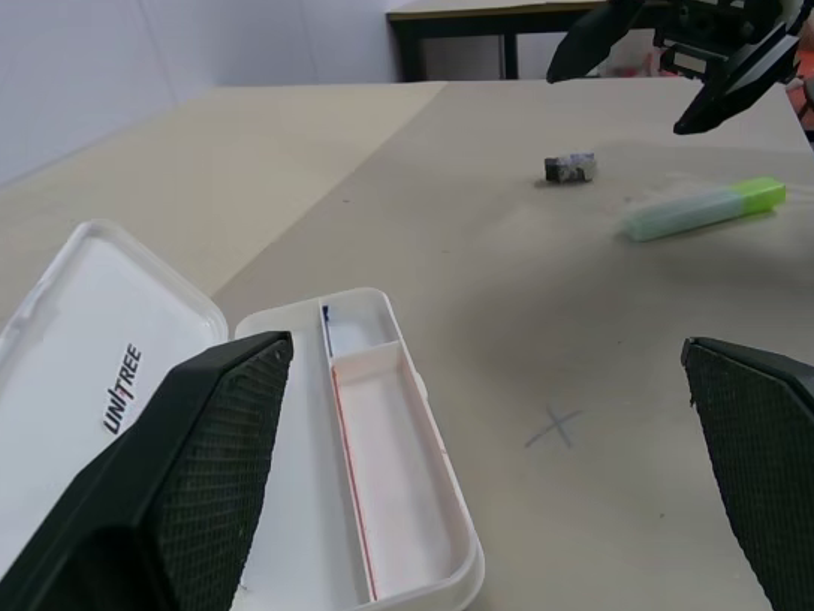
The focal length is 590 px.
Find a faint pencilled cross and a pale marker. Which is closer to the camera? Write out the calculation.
Faint pencilled cross: at (554, 430), depth ≈ 25.0 cm
Pale marker: at (701, 207), depth ≈ 38.4 cm
Compare the depths: 25.0 < 38.4
Closer: faint pencilled cross
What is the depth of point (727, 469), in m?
0.09
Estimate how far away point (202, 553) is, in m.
0.07
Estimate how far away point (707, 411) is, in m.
0.09
